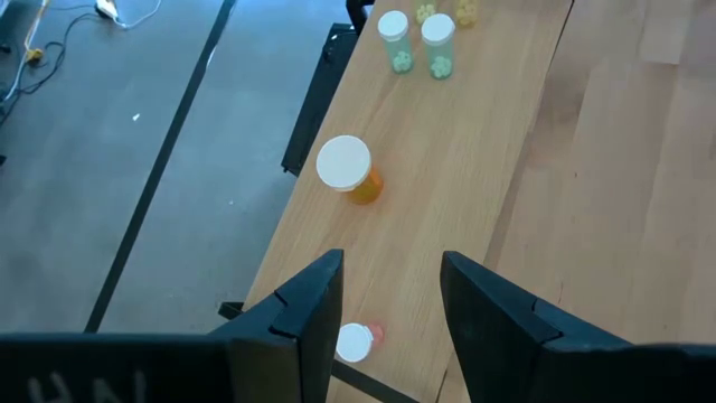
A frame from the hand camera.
**Question:** Work out how far the spot at <245, 101> is from the camera's viewpoint. Answer in a sentence.
**Answer:** The depth of the spot at <245, 101> is 1.55 m.

**Question:** Depth of the spot at <329, 26> from the viewer? Answer in a sentence.
**Answer:** In this image, the depth of the spot at <329, 26> is roughly 1.55 m.

**Question:** How far into the scene is the spot at <242, 279>, counting from the camera? Answer in a sentence.
**Answer:** The camera sees the spot at <242, 279> at a depth of 1.33 m.

**Question:** Say how far the spot at <245, 101> is from the spot at <329, 26>. Answer in a sentence.
**Answer:** In the real scene, the spot at <245, 101> and the spot at <329, 26> are separated by 0.48 m, point to point.

**Question:** As seen in the photo, which lies farther from the camera: the spot at <480, 356> or the spot at <540, 357>? Answer in a sentence.
**Answer:** In this photo, of the spot at <480, 356> and the spot at <540, 357>, the more distant one is the spot at <480, 356>.

